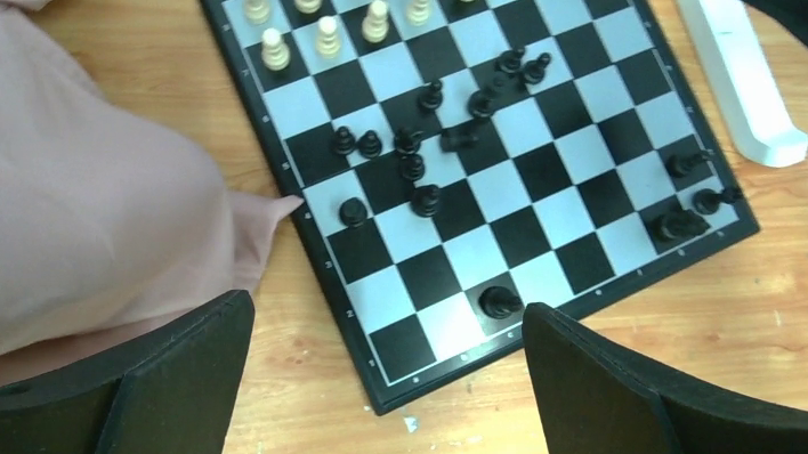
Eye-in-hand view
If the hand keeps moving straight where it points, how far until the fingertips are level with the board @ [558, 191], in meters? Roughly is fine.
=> 0.15 m
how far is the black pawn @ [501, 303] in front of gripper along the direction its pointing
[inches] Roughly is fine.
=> 3 in
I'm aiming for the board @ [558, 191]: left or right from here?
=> Right
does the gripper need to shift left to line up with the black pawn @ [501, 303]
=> No
